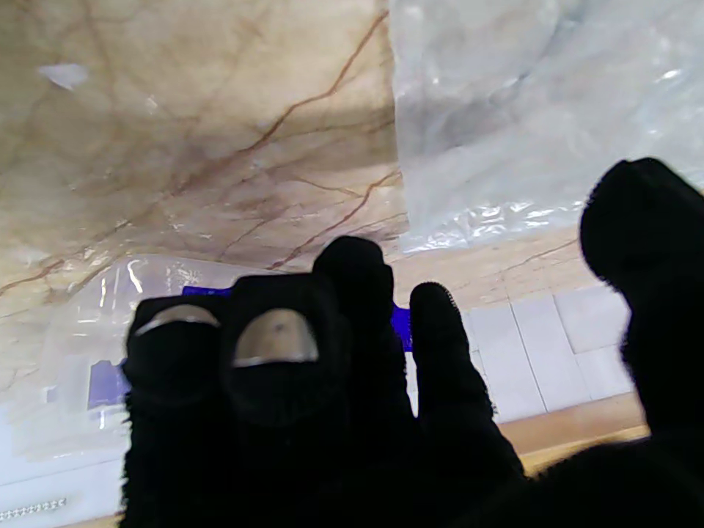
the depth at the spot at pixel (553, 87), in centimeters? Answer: 11.6 cm
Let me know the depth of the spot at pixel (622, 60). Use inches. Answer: 4.3 in
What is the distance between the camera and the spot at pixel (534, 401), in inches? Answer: 16.3 in
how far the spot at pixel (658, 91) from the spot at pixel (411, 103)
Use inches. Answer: 3.3 in
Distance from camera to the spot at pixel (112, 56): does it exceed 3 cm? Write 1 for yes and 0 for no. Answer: 1
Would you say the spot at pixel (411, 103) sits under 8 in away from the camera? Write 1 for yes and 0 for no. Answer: 1
